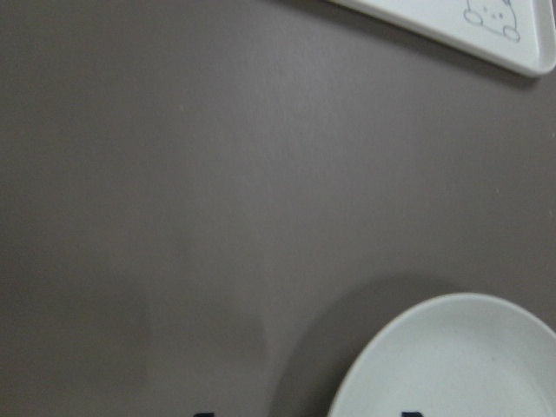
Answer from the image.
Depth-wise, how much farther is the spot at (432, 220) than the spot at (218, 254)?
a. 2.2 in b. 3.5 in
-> a
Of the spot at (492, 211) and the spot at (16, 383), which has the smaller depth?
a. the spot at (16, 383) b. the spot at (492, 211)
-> a
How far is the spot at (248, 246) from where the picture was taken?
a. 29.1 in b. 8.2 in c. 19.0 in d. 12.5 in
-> b
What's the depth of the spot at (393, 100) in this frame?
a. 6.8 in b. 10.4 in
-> b
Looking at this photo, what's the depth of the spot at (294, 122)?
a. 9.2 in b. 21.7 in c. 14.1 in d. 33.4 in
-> a
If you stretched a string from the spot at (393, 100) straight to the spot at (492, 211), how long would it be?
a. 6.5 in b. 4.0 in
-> b
